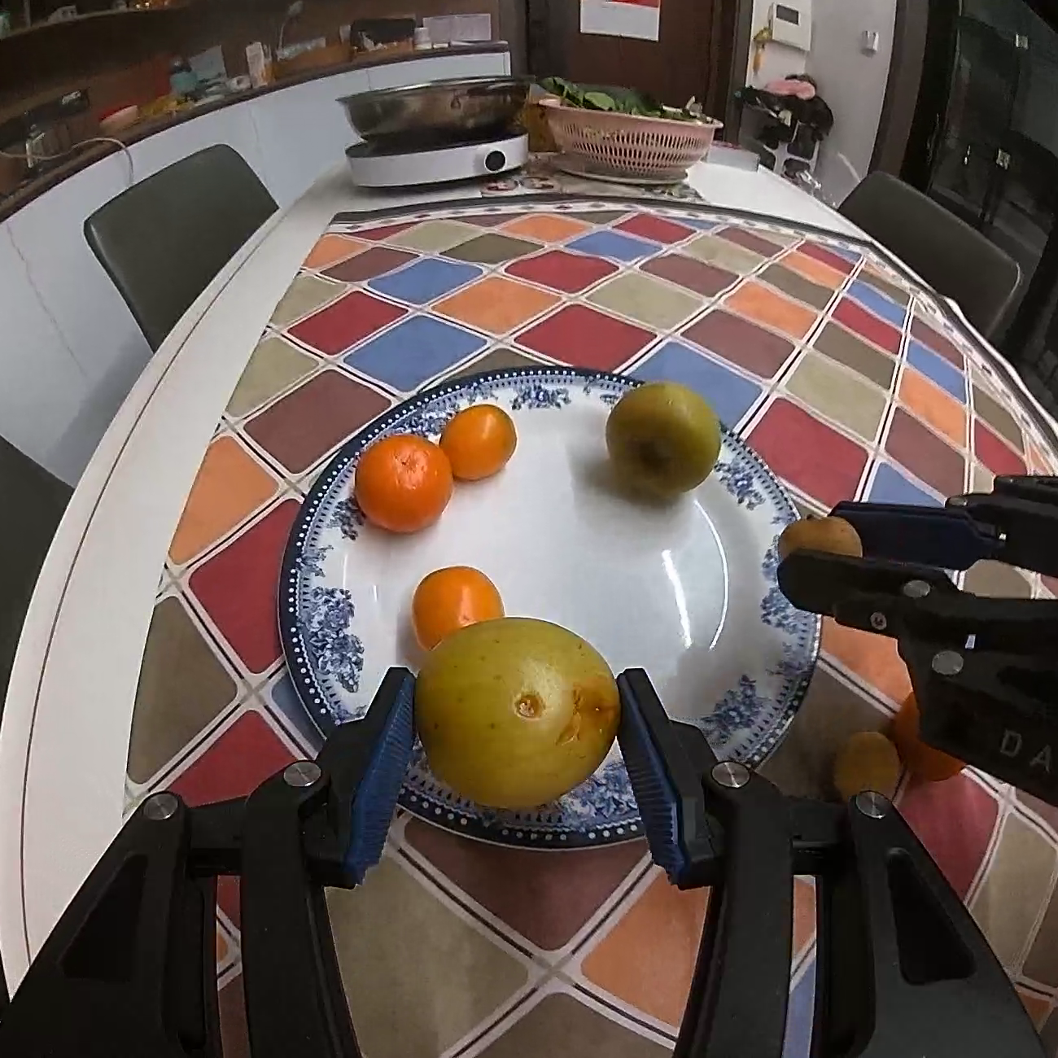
gripper opening for the yellow fruit at column 518, row 706 = 0.044 m
less depth (the blue-patterned plate vs the yellow fruit at column 518, row 706) = The yellow fruit
